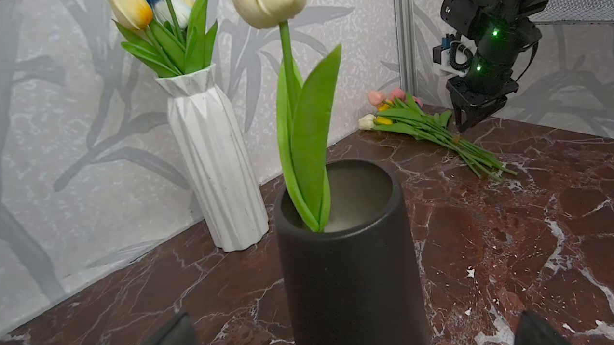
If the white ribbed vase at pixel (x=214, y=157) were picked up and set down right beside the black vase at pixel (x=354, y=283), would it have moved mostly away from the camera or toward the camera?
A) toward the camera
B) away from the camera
A)
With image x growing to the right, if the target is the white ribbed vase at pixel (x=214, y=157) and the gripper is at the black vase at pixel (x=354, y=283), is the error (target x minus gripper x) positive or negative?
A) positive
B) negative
B)
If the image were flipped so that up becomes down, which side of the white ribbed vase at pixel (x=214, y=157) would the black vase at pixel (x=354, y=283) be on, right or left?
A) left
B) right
B)
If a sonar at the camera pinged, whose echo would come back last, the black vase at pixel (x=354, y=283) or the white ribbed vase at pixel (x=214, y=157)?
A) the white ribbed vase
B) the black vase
A)
